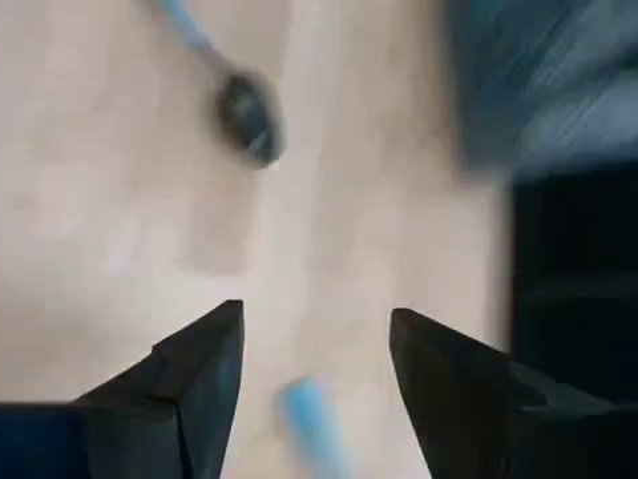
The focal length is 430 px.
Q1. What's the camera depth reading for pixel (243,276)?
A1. 11.3 in

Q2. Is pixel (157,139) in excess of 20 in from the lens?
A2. no

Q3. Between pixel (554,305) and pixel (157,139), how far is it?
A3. 16.4 in

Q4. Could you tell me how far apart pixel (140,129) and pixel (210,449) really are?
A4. 8.9 in

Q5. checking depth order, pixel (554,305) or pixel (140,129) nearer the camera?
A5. pixel (140,129)

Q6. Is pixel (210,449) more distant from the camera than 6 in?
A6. no

